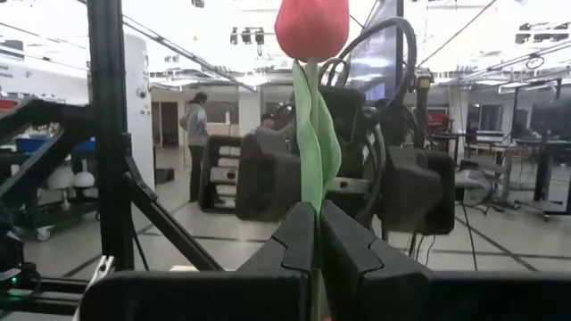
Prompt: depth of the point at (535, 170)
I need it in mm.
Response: 3786 millimeters.

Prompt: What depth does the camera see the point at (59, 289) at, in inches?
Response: 20.0 inches.

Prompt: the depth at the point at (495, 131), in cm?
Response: 450.8 centimeters.

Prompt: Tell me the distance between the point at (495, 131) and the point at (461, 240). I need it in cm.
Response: 257.4 centimeters.

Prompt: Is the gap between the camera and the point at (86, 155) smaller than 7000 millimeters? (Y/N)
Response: Y.

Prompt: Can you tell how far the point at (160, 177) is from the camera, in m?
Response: 4.891 meters.

